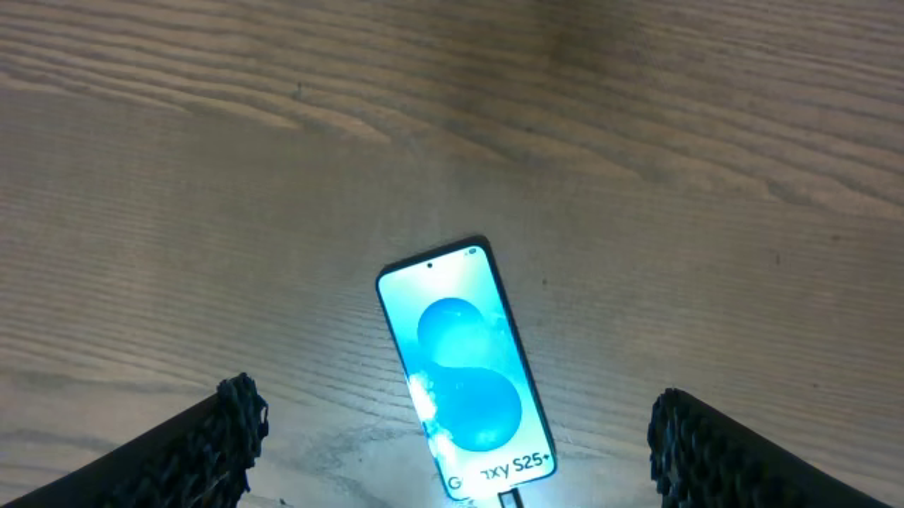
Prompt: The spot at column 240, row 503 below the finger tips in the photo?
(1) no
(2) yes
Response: (2)

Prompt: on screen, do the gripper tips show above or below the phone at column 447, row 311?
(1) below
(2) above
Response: (1)

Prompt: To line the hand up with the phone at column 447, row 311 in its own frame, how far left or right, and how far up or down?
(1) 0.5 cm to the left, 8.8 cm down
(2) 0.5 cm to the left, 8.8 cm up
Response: (1)

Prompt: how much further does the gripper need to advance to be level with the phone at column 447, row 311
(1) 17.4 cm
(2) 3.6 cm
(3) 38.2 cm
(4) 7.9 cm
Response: (1)

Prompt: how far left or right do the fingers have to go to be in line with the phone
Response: 0.5 cm to the left

